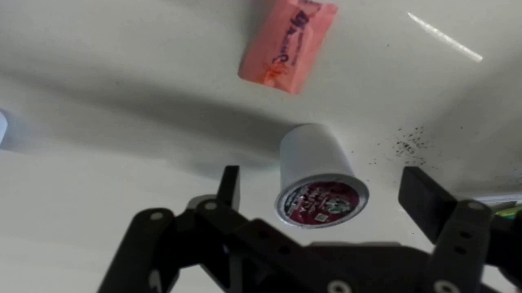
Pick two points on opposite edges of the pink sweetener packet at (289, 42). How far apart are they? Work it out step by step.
Physical size ~ 2.9 cm
Opposite edges: (258, 28), (316, 54)
Apparent size = sqrt((316 - 258)**2 + (54 - 28)**2) = 64 px
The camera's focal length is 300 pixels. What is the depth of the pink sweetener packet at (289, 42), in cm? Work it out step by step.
Depth = focal length * physical size / apparent size = 300 * 2.9 / 64 = 13.6 cm
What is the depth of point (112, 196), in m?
0.214
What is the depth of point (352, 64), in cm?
15.1
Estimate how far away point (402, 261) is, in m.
0.089
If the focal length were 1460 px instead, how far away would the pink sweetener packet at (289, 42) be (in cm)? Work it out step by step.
Depth = focal length * physical size / apparent size = 1460 * 2.9 / 64 = 66.2 cm
